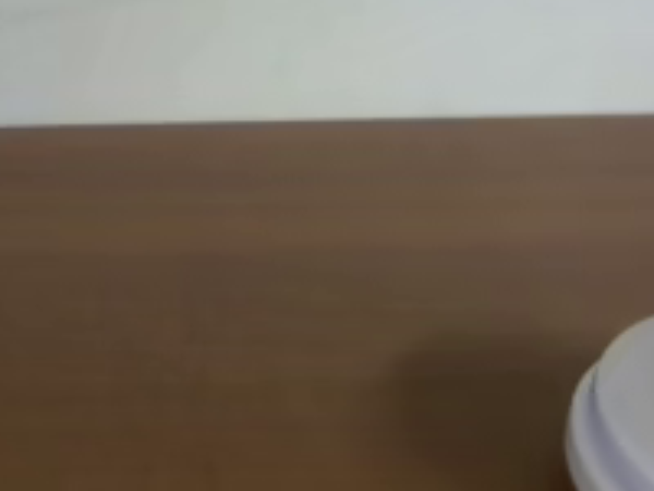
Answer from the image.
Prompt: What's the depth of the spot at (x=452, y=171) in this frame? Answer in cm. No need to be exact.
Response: ~60 cm.

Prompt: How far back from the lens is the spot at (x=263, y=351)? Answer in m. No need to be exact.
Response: ~0.43 m.

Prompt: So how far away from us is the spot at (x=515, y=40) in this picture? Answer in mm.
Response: ~654 mm.

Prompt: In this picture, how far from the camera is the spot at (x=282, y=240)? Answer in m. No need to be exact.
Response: ~0.51 m.

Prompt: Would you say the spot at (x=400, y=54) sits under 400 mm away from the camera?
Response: No.

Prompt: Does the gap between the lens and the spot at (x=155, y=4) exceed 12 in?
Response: Yes.

